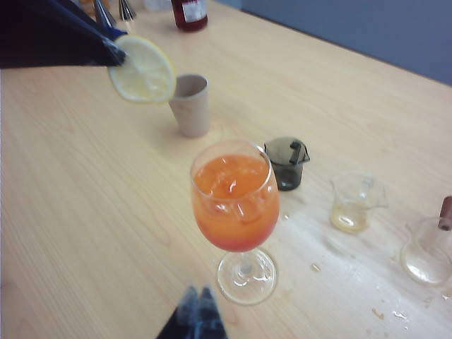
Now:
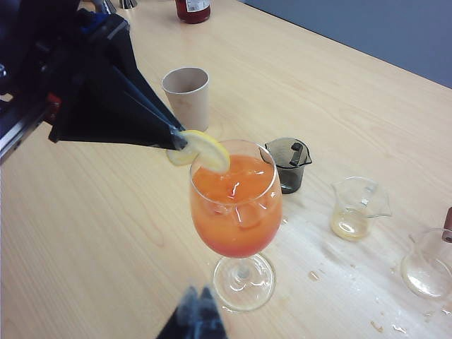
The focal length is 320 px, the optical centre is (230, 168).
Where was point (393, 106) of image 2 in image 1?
[388, 103]
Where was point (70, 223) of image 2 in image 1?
[81, 227]
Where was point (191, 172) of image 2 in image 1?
[192, 173]
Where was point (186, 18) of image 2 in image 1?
[185, 27]
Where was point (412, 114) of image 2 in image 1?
[407, 109]
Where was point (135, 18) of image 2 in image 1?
[135, 29]
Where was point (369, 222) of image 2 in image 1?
[368, 215]
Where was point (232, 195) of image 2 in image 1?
[230, 192]
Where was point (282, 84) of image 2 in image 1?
[280, 86]
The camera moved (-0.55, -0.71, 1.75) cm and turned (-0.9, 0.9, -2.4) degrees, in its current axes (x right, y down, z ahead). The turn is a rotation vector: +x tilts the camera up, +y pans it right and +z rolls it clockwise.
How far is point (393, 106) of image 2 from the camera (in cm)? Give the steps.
Same point in image 1: (388, 103)
Lens distortion: small
Without the rotation = (388, 103) rotated by (0.9, -0.9, 2.4) degrees = (385, 105)
Disparity in x = 385 − 393 = -8 px, too small to triangulate
Estimated depth ≈ 57.5 cm
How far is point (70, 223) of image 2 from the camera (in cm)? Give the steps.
Same point in image 1: (81, 227)
Lens distortion: small
Without the rotation = (81, 227) rotated by (0.9, -0.9, 2.4) degrees = (73, 216)
Disparity in y = 216 − 223 = -7 px, too small to triangulate
Estimated depth ≈ 45.6 cm
